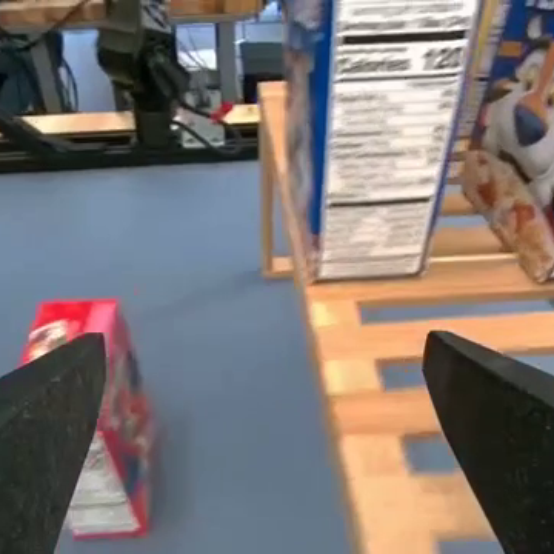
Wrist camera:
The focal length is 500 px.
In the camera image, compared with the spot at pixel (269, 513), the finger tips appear higher.
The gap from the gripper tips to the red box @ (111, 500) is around 18cm.
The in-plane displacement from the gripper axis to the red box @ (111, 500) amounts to 7cm to the left and 14cm down.
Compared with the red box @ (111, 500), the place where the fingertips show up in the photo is higher.
